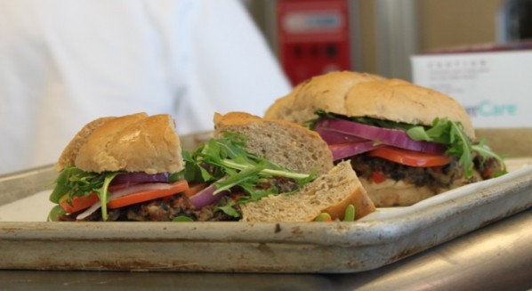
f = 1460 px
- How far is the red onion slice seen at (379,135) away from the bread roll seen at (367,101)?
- Around 22 millimetres.
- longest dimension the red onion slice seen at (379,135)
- It's about 78 millimetres long.
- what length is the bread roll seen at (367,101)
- I'd put the bread roll seen at (367,101) at 118 millimetres.
